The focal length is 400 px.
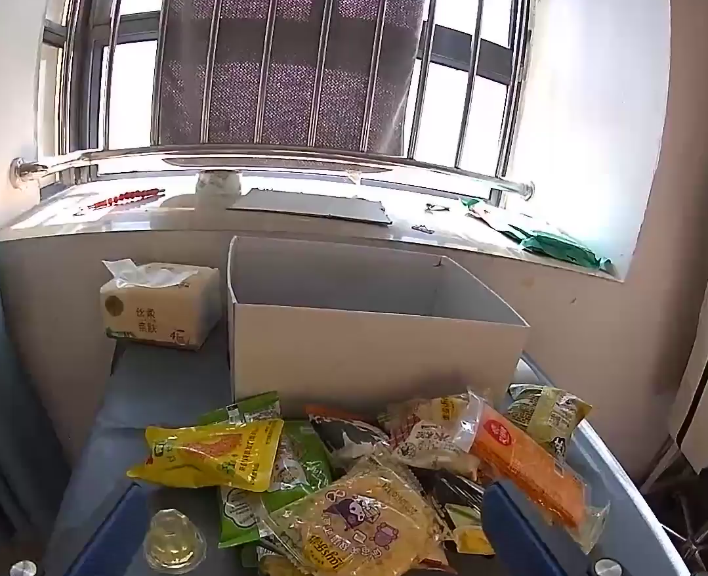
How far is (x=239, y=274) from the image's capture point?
515 millimetres

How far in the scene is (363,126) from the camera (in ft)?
3.093

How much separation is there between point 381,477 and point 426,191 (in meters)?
1.026

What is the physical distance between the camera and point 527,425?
0.365 meters

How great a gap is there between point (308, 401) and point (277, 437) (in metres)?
0.085

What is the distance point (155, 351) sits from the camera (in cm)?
43.9

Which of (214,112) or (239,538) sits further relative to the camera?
(214,112)

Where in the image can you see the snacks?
[359, 489]

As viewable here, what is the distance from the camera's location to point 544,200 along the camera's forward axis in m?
0.998

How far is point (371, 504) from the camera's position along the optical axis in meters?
0.217

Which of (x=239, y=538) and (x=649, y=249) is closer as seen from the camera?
(x=239, y=538)

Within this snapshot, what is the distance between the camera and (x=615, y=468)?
361mm

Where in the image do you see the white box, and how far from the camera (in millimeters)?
[372,332], 347 millimeters

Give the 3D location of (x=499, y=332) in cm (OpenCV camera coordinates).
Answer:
(14.0, 3.8, 36.9)

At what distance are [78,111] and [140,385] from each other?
2.942 feet

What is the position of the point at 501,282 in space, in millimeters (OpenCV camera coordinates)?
(249, -16, 654)

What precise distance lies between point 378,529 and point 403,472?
0.049 metres

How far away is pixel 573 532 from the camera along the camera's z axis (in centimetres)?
24.0

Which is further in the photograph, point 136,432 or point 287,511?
point 136,432

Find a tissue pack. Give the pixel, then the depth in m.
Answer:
(159, 311), 0.429 m

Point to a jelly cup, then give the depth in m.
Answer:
[174,540], 0.211 m
